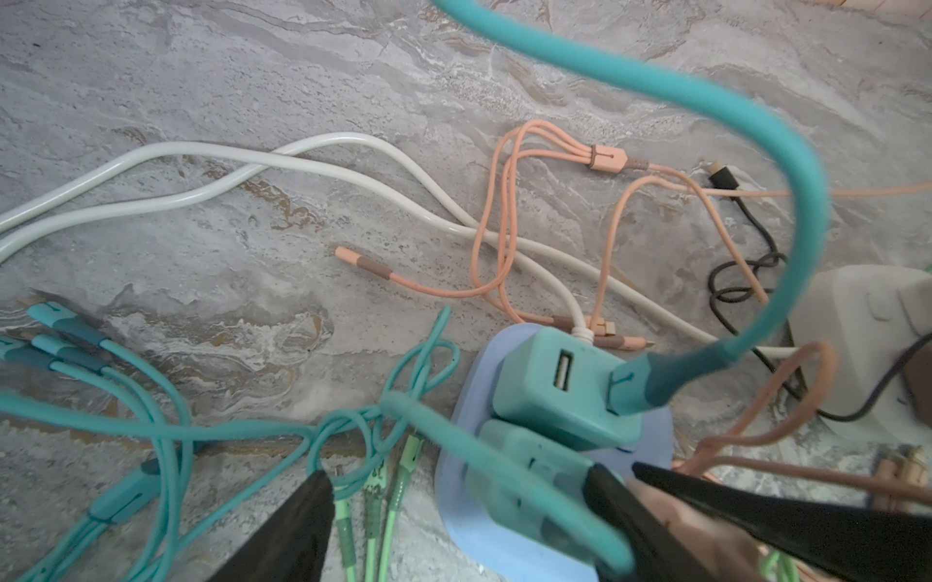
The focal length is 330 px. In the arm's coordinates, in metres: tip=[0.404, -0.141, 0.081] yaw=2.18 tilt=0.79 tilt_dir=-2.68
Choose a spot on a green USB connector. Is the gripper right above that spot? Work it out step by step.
Green USB connector: at (412, 445)
Where the gripper would land: (434, 455)
Gap right in the picture: about -0.011 m
Gap up in the picture: about 0.005 m
Picture right, in the arm's axes = (cos(yaw), sin(yaw)) = (cos(2.18), sin(2.18)) = (-0.572, 0.820)
Picture up, in the arm's axes = (-sin(yaw), cos(yaw)) = (-0.820, -0.572)
Move = gap right * picture right + gap up * picture up = -0.011 * (-0.572, 0.820) + 0.005 * (-0.820, -0.572) = (0.002, -0.012) m
New position = tip + move = (0.404, -0.141) + (0.002, -0.012) = (0.406, -0.153) m
Distance to move = sqrt(0.002^2 + (-0.012)^2) = 0.012 m
Lined up (within 0.02 m)? 0.012 < 0.02, so yes
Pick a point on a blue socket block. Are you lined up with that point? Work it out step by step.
Blue socket block: at (555, 379)
Where the gripper would land: (434, 455)
Gap right in the picture: about 0.032 m
Gap up in the picture: about 0.028 m
Picture right, in the arm's axes = (cos(yaw), sin(yaw)) = (cos(2.18), sin(2.18)) = (-0.572, 0.820)
Picture up, in the arm's axes = (-sin(yaw), cos(yaw)) = (-0.820, -0.572)
Move = gap right * picture right + gap up * picture up = 0.032 * (-0.572, 0.820) + 0.028 * (-0.820, -0.572) = (-0.041, 0.010) m
New position = tip + move = (0.404, -0.141) + (-0.041, 0.010) = (0.363, -0.131) m
Distance to move = sqrt((-0.041)^2 + 0.010^2) = 0.042 m
Lined up (within 0.02 m)? 0.042 >= 0.02, so no
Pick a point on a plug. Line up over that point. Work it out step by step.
Plug: at (75, 358)
Where the gripper would land: (434, 455)
Gap right in the picture: about -0.160 m
Gap up in the picture: about 0.042 m
Picture right, in the arm's axes = (cos(yaw), sin(yaw)) = (cos(2.18), sin(2.18)) = (-0.572, 0.820)
Picture up, in the arm's axes = (-sin(yaw), cos(yaw)) = (-0.820, -0.572)
Move = gap right * picture right + gap up * picture up = -0.160 * (-0.572, 0.820) + 0.042 * (-0.820, -0.572) = (0.057, -0.155) m
New position = tip + move = (0.404, -0.141) + (0.057, -0.155) = (0.461, -0.296) m
Distance to move = sqrt(0.057^2 + (-0.155)^2) = 0.165 m
Lined up before moving (within 0.02 m)? 0.165 >= 0.02, so no
